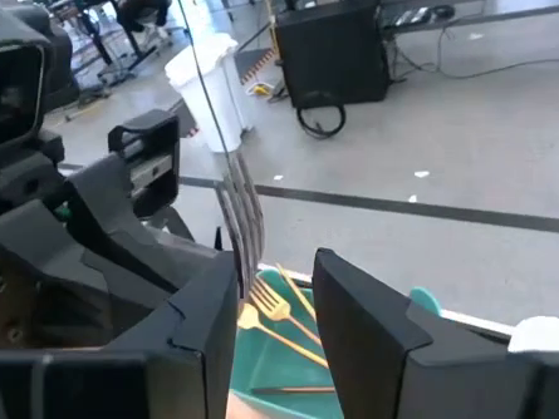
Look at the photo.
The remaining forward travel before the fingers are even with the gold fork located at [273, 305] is 11 inches.
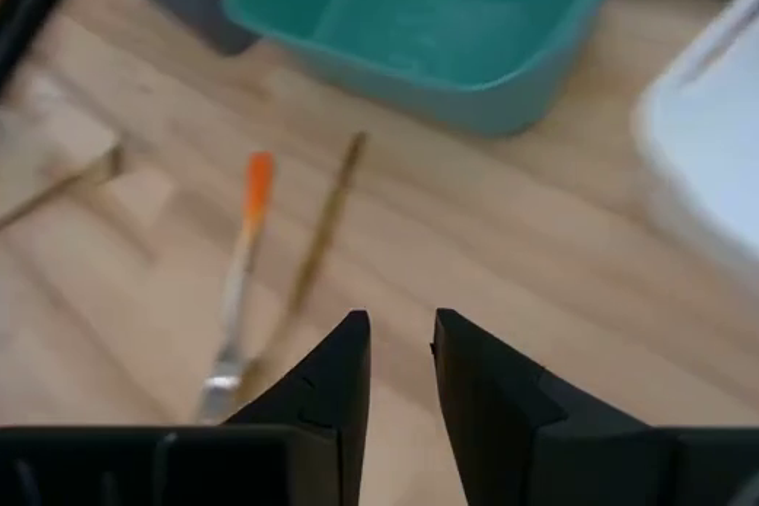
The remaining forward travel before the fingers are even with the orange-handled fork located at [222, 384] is 6 inches.
